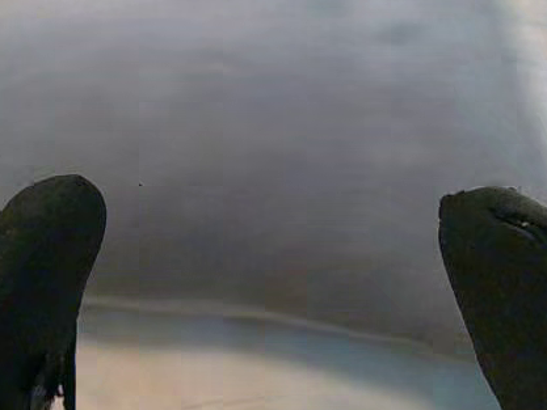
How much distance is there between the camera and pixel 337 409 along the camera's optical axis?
29.2cm

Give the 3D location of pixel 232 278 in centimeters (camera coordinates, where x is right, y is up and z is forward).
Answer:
(-1.7, -3.0, 22.0)

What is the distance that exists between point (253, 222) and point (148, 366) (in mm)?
141

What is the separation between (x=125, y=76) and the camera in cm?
22.0

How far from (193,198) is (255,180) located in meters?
0.025

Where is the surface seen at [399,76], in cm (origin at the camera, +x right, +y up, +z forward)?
(5.2, 5.3, 22.2)

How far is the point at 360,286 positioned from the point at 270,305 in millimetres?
38

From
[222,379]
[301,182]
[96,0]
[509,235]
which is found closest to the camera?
[509,235]

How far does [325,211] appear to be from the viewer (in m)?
0.209

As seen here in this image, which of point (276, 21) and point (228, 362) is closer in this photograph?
point (276, 21)

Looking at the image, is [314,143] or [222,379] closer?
[314,143]

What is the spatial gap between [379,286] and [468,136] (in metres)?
0.071

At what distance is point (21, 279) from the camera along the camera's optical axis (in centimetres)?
6.5

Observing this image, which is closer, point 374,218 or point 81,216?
point 81,216

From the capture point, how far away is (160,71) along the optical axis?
0.219 m

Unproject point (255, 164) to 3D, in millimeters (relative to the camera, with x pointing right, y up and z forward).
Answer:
(-8, 16, 208)

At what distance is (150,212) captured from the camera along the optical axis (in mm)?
212

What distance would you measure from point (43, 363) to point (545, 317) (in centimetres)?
6.7

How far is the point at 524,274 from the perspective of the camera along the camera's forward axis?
7.9 centimetres

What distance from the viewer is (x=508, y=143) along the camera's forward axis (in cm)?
23.3

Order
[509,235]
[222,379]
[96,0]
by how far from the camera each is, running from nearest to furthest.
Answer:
[509,235], [96,0], [222,379]

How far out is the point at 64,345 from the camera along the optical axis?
0.263 feet

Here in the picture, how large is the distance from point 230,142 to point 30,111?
0.091 meters
